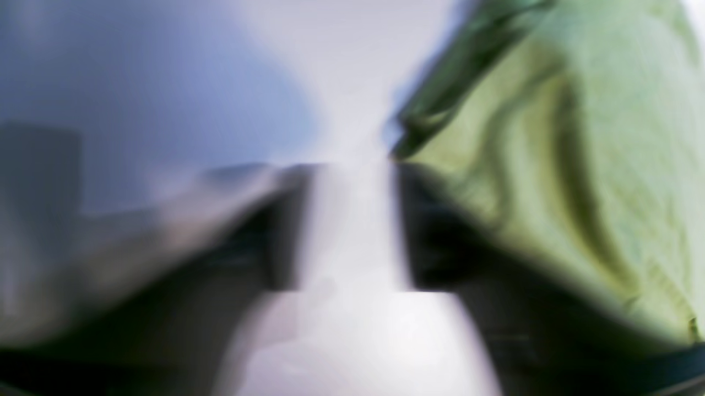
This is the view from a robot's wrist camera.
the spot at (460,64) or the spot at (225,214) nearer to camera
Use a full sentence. For the spot at (460,64) versus the spot at (225,214), closer to the camera is the spot at (225,214).
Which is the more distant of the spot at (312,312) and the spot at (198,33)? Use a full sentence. Measured from the camera, the farther of the spot at (312,312) and the spot at (198,33) is the spot at (312,312).
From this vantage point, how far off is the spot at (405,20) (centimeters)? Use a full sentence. From the lens, the spot at (405,20) is about 15.3 cm away.
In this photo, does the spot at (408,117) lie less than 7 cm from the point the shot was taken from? No
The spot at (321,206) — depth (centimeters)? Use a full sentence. Along the camera's viewing axis, the spot at (321,206) is 14.3 cm out.
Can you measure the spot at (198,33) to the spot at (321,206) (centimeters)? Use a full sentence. The distance from the spot at (198,33) to the spot at (321,206) is 8.6 cm.
